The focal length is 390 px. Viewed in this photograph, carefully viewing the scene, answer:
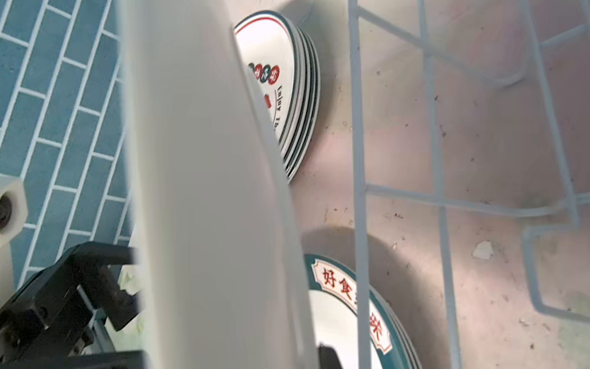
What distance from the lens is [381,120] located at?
301 mm

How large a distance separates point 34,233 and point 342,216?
21.74 inches

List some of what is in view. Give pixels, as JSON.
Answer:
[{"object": "green-rimmed plate", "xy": [208, 172]}, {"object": "dish rack", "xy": [565, 83]}]

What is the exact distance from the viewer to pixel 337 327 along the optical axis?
290 mm

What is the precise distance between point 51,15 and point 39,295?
20.77 inches

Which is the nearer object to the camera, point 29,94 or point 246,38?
point 246,38

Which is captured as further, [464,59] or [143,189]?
[464,59]

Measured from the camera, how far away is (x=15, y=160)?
58.9 cm

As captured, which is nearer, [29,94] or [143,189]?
[143,189]

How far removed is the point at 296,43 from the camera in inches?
12.95

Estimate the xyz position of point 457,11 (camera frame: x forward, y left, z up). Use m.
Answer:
(0.268, -0.117, 0.116)

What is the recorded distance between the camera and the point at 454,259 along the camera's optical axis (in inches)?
9.48

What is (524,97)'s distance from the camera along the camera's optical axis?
0.738ft

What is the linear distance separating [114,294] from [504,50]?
0.292m

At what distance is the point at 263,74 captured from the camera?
39.2 cm

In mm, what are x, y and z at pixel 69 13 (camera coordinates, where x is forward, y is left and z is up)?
(593, 361, 256)

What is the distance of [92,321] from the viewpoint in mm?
293

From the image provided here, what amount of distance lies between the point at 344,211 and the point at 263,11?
20.6 cm
